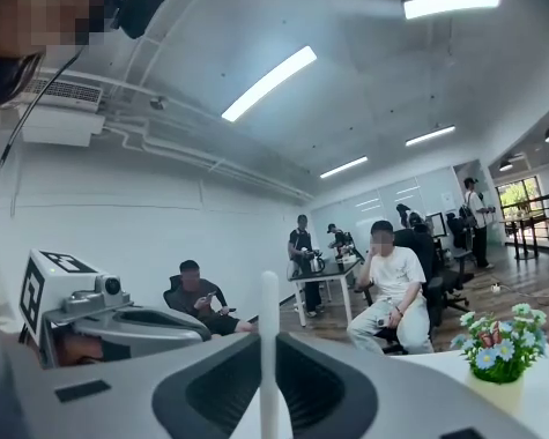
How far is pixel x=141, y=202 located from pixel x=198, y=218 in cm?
90
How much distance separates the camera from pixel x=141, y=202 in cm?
205
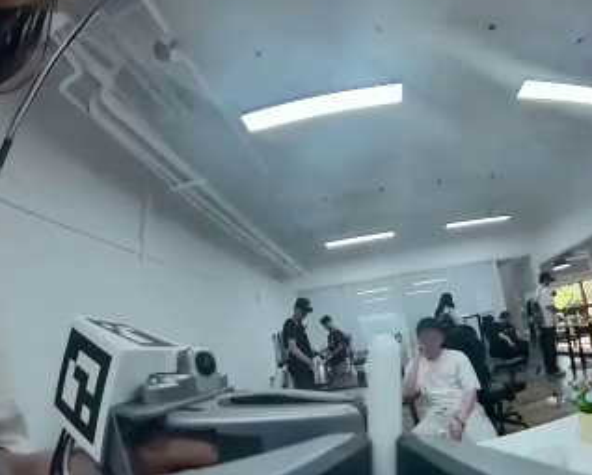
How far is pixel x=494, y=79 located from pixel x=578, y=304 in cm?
411
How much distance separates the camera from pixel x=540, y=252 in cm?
427
